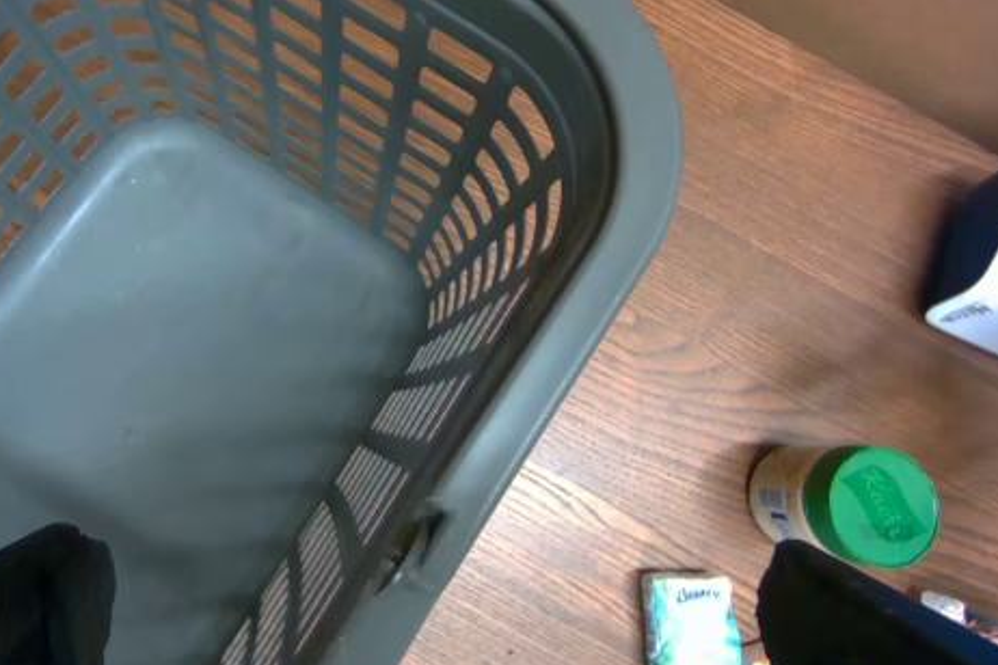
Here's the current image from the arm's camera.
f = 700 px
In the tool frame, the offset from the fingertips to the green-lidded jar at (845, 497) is 23.0 centimeters to the right, 18.5 centimeters down and 23.1 centimeters forward.
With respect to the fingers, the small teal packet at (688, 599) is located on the right.
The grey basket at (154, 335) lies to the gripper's left.
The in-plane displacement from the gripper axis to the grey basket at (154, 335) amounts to 16.4 centimeters to the left and 12.2 centimeters down.
